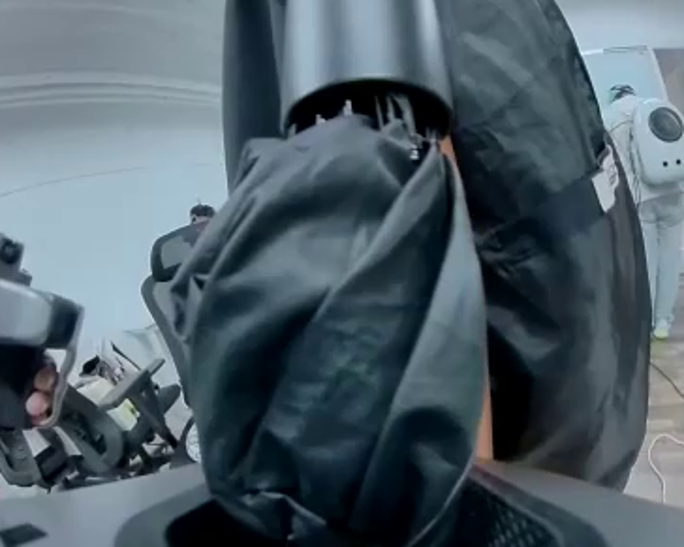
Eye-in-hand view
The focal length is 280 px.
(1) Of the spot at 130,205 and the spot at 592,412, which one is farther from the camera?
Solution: spot at 130,205
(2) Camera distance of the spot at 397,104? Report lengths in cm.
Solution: 7.4
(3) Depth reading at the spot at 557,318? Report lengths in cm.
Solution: 9.7
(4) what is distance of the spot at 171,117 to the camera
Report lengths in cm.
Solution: 277.1
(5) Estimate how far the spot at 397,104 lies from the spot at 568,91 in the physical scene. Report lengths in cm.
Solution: 8.2
